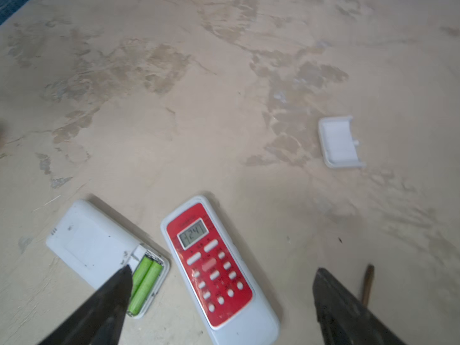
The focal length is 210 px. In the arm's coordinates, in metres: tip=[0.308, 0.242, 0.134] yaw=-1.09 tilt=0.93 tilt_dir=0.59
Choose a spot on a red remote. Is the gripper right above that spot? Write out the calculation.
Red remote: pixel (211, 263)
Going straight down, the gripper lands at: (236, 279)
Error right in the image ≈ -0.023 m
Error up in the image ≈ 0.012 m
Image right, in the arm's axes = (cos(yaw), sin(yaw)) = (cos(-1.09), sin(-1.09)) = (0.462, -0.887)
Image up, in the arm's axes = (-sin(yaw), cos(yaw)) = (0.887, 0.462)
Move = error right × image right + error up × image up = -0.023 × (0.462, -0.887) + 0.012 × (0.887, 0.462) = (0.000, 0.026) m
Target = tip + move = (0.308, 0.242) + (0.000, 0.026) = (0.308, 0.268) m
Distance to move = √(0.000² + 0.026²) = 0.026 m
Lined up (within 0.02 m)? 0.026 ≥ 0.02, so no
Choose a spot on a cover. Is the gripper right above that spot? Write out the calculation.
Cover: pixel (340, 142)
Going straight down, the gripper lands at: (236, 279)
Error right in the image ≈ 0.117 m
Error up in the image ≈ 0.125 m
Image right, in the arm's axes = (cos(yaw), sin(yaw)) = (cos(-1.09), sin(-1.09)) = (0.462, -0.887)
Image up, in the arm's axes = (-sin(yaw), cos(yaw)) = (0.887, 0.462)
Move = error right × image right + error up × image up = 0.117 × (0.462, -0.887) + 0.125 × (0.887, 0.462) = (0.165, -0.046) m
Target = tip + move = (0.308, 0.242) + (0.165, -0.046) = (0.473, 0.196) m
Distance to move = √(0.165² + (-0.046)²) = 0.171 m
Lined up (within 0.02 m)? 0.171 ≥ 0.02, so no
